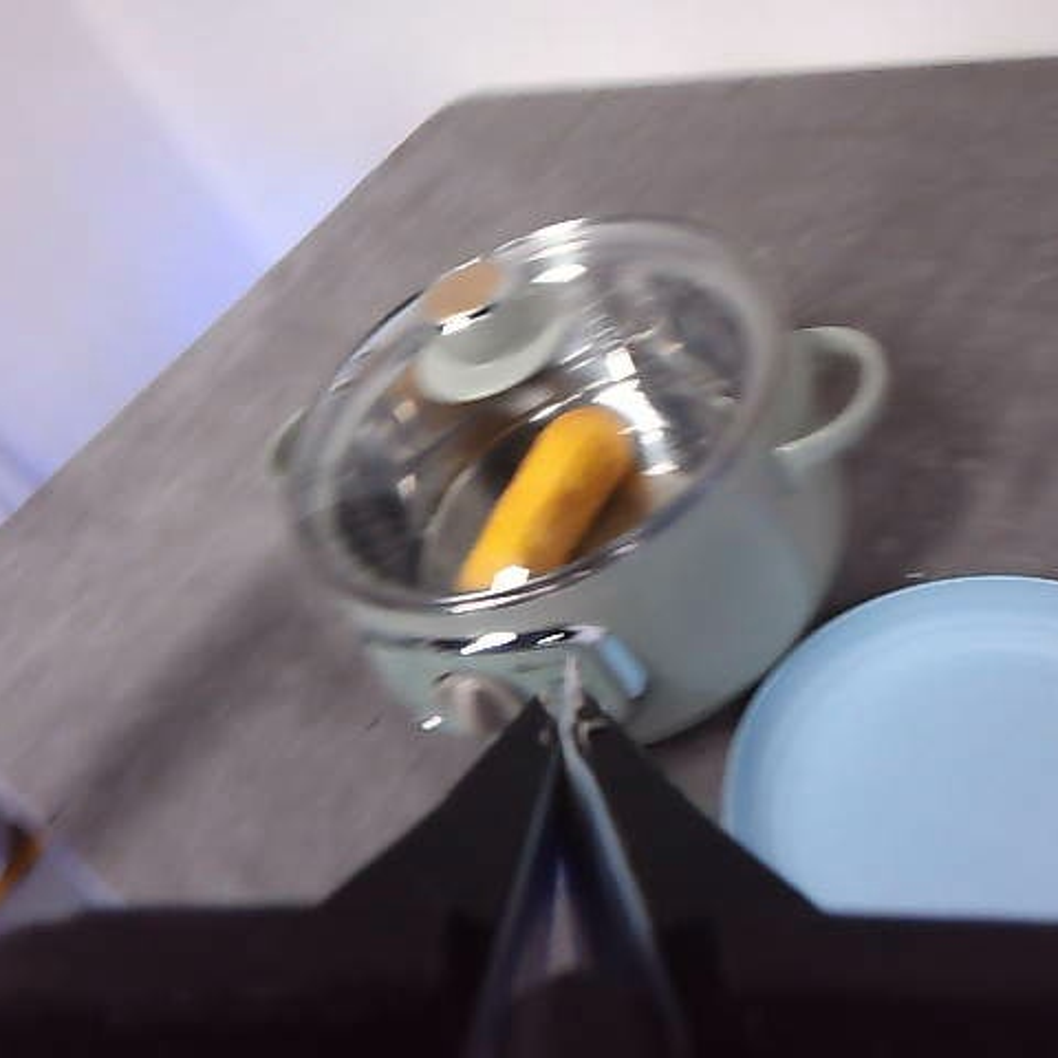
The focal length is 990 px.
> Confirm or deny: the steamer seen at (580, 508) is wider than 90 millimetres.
yes
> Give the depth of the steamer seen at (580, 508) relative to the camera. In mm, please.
479 millimetres
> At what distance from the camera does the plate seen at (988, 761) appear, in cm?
39.1 centimetres
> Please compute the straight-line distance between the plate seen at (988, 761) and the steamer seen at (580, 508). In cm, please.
20.7 centimetres
